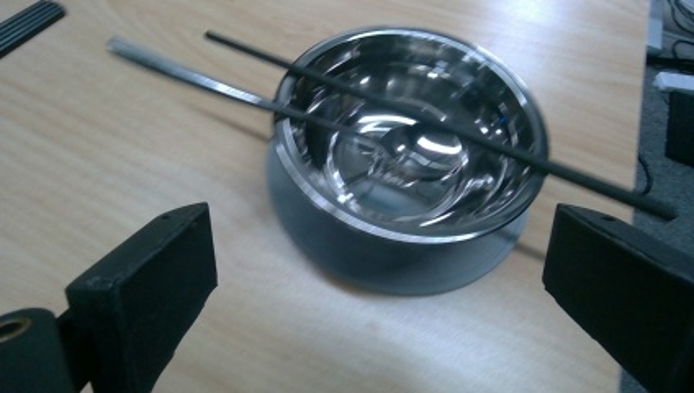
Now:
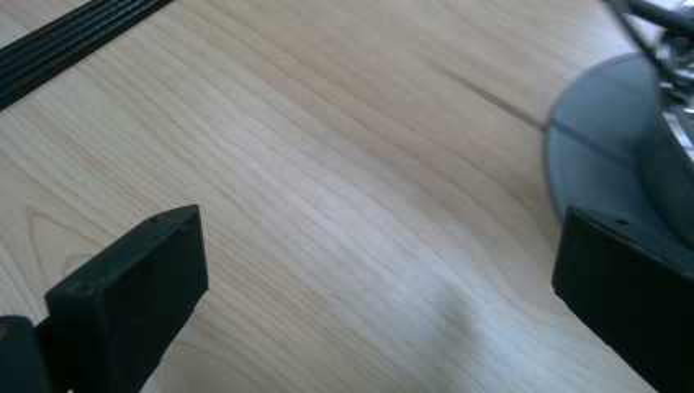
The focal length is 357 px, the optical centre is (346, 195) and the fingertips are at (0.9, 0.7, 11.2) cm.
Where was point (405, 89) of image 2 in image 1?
[166, 129]
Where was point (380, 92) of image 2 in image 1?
[146, 134]
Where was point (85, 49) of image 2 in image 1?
out of view
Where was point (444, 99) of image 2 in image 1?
[197, 131]
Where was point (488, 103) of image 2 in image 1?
[230, 129]
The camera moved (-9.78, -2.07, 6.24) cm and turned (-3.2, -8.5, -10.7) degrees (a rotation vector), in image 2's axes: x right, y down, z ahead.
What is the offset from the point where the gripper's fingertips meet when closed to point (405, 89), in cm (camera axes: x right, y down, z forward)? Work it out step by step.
In image 1: (166, 129)
Lens distortion: small
With the camera's turn undone = (166, 129) rotated by (3.2, 8.5, 10.7) degrees = (242, 86)
Disparity in x = 242 - 405 = -163 px
Pixels from centre = 242 - 346 = -104 px
Depth = (focal length · move right - pixels from centre · move ahead) / disparity = (357 · (-9.78) - (-104) · 6.24) / (-163) = (-3491.46 - (-648.96)) / (-163) = -2842.5 / (-163) = 17.4 cm
Right of the camera = (x - centre x) · depth / focal length = (405 - 346) · 17.4 / 357 = 2.9 cm
Down from the camera = (y - centre y) · depth / focal length = (89 - 195) · 17.4 / 357 = -5.2 cm
Offset = (right, down, depth) - fingertips = (2.9, -5.2, 17.4) - (0.9, 0.7, 11.2) = (2.0, -5.9, 6.2) cm
Between the fingers? no
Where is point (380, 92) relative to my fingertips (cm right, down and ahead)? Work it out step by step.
In image 1: (146, 134)
Lens distortion: small
With the camera's turn undone = (146, 134) rotated by (3.2, 8.5, 10.7) degrees = (224, 88)
Disparity in x = 224 - 380 = -156 px
Pixels from centre = 224 - 346 = -122 px
Depth = (focal length · move right - pixels from centre · move ahead) / disparity = (357 · (-9.78) - (-122) · 6.24) / (-156) = (-3491.46 - (-761.28)) / (-156) = -2730.18 / (-156) = 17.5 cm
Right of the camera = (x - centre x) · depth / focal length = (380 - 346) · 17.5 / 357 = 1.7 cm
Down from the camera = (y - centre y) · depth / focal length = (92 - 195) · 17.5 / 357 = -5.0 cm
Offset = (right, down, depth) - fingertips = (1.7, -5.0, 17.5) - (0.9, 0.7, 11.2) = (0.8, -5.7, 6.3) cm
Between the fingers? no
